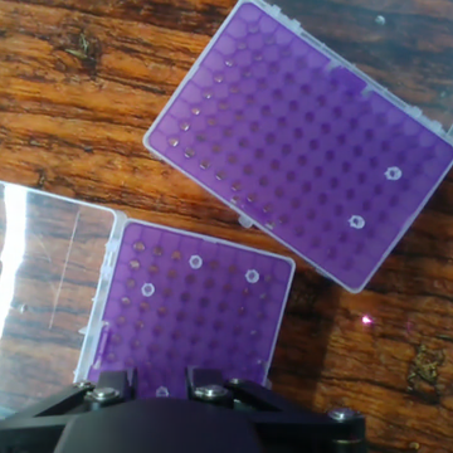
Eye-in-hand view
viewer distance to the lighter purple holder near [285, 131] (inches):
10.2
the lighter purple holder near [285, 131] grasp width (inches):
3.4
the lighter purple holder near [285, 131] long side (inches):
4.8
